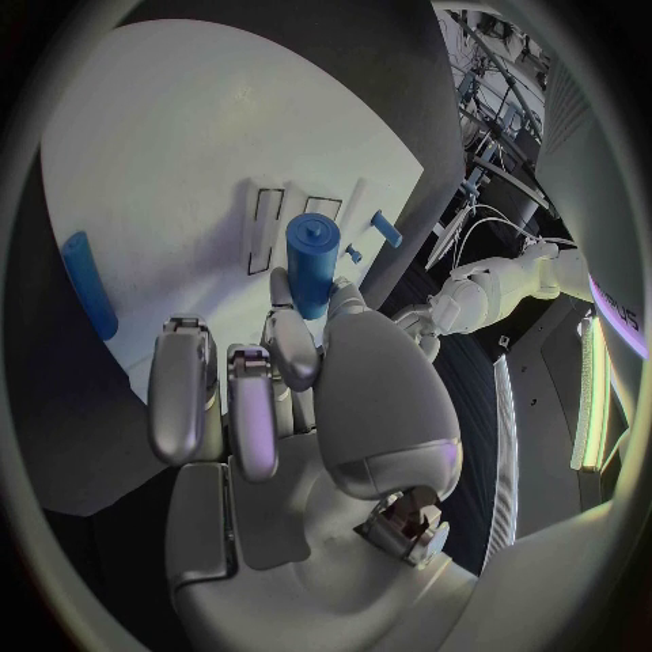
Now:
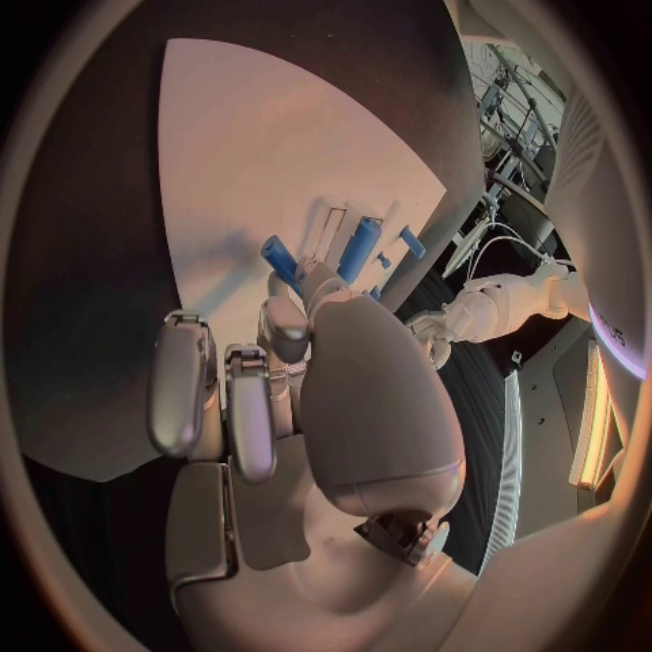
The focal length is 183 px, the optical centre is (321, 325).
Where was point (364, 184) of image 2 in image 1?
[311, 155]
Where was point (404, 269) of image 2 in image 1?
[382, 264]
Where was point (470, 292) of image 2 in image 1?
[457, 280]
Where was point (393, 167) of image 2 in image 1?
[350, 134]
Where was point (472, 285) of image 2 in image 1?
[458, 273]
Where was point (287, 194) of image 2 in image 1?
[196, 179]
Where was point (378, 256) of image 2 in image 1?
[346, 249]
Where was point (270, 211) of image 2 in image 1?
[178, 204]
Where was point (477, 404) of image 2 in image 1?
[469, 393]
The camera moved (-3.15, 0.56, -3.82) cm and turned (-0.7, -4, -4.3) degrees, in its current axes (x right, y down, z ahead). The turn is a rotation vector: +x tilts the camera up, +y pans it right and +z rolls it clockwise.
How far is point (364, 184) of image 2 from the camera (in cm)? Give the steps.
Same point in image 1: (311, 155)
Lens distortion: too large to triangulate
Depth by eye: about 14.6 cm
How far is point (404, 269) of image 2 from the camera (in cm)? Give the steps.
Same point in image 1: (382, 264)
Lens distortion: too large to triangulate
Depth by eye: about 44.6 cm
